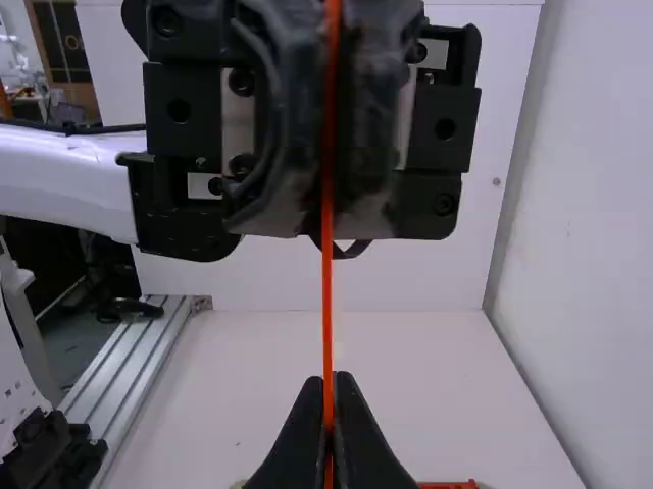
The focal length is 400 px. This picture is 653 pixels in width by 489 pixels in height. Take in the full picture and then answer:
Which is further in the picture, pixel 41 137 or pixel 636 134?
pixel 636 134

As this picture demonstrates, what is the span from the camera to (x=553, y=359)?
678mm

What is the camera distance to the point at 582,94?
60.4 centimetres

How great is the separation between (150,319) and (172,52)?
0.808m

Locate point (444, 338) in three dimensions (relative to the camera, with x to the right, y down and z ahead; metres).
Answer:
(0.243, 0.187, 0.834)

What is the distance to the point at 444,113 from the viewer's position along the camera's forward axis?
12.0 centimetres

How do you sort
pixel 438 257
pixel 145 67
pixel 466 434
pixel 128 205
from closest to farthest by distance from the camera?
pixel 145 67 < pixel 128 205 < pixel 466 434 < pixel 438 257

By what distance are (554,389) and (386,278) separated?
0.373 m

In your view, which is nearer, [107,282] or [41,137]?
[41,137]

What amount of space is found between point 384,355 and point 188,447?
383 millimetres

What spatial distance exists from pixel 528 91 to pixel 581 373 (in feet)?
1.608

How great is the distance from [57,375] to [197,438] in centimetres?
143.2

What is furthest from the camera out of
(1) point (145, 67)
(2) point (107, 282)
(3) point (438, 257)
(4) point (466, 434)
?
(2) point (107, 282)

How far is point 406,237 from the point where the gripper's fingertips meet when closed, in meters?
0.053

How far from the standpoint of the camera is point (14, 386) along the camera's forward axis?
14.67 inches

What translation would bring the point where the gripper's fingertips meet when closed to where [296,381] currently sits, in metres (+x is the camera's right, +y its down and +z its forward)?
(-0.057, 0.204, 0.625)

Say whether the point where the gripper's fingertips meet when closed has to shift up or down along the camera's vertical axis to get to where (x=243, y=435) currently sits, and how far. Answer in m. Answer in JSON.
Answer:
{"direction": "down", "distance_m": 0.255}

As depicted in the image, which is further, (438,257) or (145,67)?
(438,257)

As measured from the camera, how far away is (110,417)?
1.981 ft

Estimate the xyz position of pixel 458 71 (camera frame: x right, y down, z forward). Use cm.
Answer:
(4.0, -5.5, 12.3)

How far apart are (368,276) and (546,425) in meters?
0.420

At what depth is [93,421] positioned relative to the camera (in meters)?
0.596

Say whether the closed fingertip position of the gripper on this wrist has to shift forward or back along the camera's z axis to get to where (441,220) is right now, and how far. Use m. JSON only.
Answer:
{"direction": "forward", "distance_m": 0.029}

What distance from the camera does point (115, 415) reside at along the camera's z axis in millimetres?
609

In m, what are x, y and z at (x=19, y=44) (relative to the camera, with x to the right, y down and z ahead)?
(-2.924, -1.950, 3.770)

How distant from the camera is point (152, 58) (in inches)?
4.25

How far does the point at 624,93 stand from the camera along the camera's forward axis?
0.519 metres
